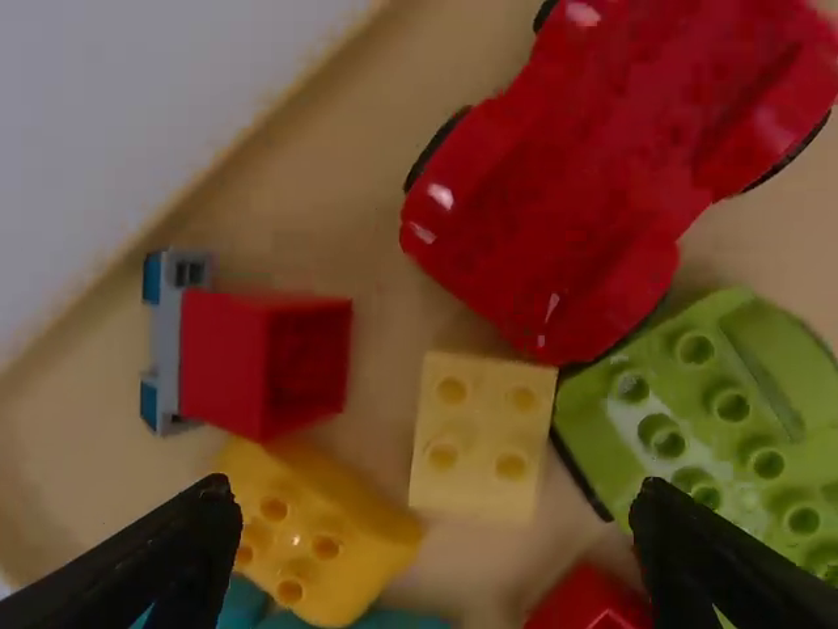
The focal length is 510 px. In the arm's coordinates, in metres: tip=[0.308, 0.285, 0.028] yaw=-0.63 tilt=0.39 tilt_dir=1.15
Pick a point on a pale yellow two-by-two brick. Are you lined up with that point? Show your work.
Pale yellow two-by-two brick: pixel (482, 435)
Spot straight below the gripper: (444, 446)
Offset right in the picture ≈ 0.010 m
Offset up in the picture ≈ 0.003 m
Picture right, in the arm's axes = (cos(yaw), sin(yaw)) = (cos(-0.63), sin(-0.63)) = (0.808, -0.589)
Picture up, in the arm's axes = (-sin(yaw), cos(yaw)) = (0.589, 0.808)
Move = offset right * picture right + offset up * picture up = 0.010 * (0.808, -0.589) + 0.003 * (0.589, 0.808) = (0.010, -0.003) m
Goal = tip + move = (0.308, 0.285) + (0.010, -0.003) = (0.318, 0.282) m
Distance to move = sqrt(0.010^2 + (-0.003)^2) = 0.010 m
Lined up (within 0.02 m)? 0.010 < 0.02, so yes
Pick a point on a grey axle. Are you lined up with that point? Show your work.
Grey axle: pixel (169, 343)
Spot straight below the gripper: (444, 446)
Offset right in the picture ≈ -0.072 m
Offset up in the picture ≈ 0.026 m
Picture right, in the arm's axes = (cos(yaw), sin(yaw)) = (cos(-0.63), sin(-0.63)) = (0.808, -0.589)
Picture up, in the arm's axes = (-sin(yaw), cos(yaw)) = (0.589, 0.808)
Move = offset right * picture right + offset up * picture up = -0.072 * (0.808, -0.589) + 0.026 * (0.589, 0.808) = (-0.043, 0.063) m
Goal = tip + move = (0.308, 0.285) + (-0.043, 0.063) = (0.265, 0.348) m
Distance to move = sqrt((-0.043)^2 + 0.063^2) = 0.076 m
Lined up (within 0.02 m)? 0.076 >= 0.02, so no
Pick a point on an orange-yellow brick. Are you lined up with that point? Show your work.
Orange-yellow brick: pixel (318, 530)
Spot straight below the gripper: (444, 446)
Offset right in the picture ≈ -0.032 m
Offset up in the picture ≈ -0.024 m
Picture right, in the arm's axes = (cos(yaw), sin(yaw)) = (cos(-0.63), sin(-0.63)) = (0.808, -0.589)
Picture up, in the arm's axes = (-sin(yaw), cos(yaw)) = (0.589, 0.808)
Move = offset right * picture right + offset up * picture up = -0.032 * (0.808, -0.589) + (-0.024) * (0.589, 0.808) = (-0.040, -0.001) m
Goal = tip + move = (0.308, 0.285) + (-0.040, -0.001) = (0.268, 0.284) m
Distance to move = sqrt((-0.040)^2 + (-0.001)^2) = 0.040 m
Lined up (within 0.02 m)? 0.040 >= 0.02, so no
